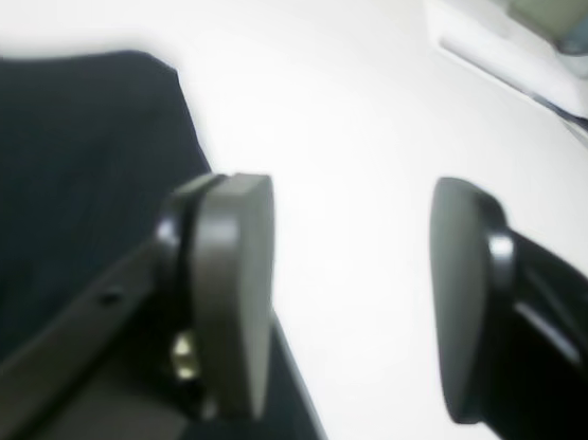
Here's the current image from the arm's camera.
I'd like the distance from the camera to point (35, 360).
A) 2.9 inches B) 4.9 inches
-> A
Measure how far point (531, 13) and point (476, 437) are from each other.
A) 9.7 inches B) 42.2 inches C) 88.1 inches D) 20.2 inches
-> D
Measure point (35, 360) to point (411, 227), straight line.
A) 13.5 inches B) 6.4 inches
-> A
